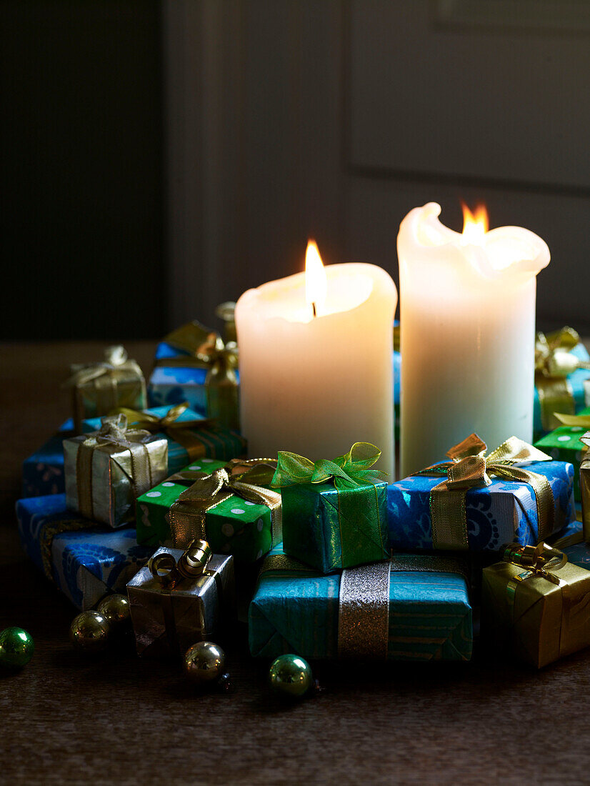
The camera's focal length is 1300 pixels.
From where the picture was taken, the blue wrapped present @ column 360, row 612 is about 551 mm away.
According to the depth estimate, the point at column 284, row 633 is 557 mm from the camera.
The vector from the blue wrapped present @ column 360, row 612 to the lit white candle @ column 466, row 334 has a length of 185 mm.
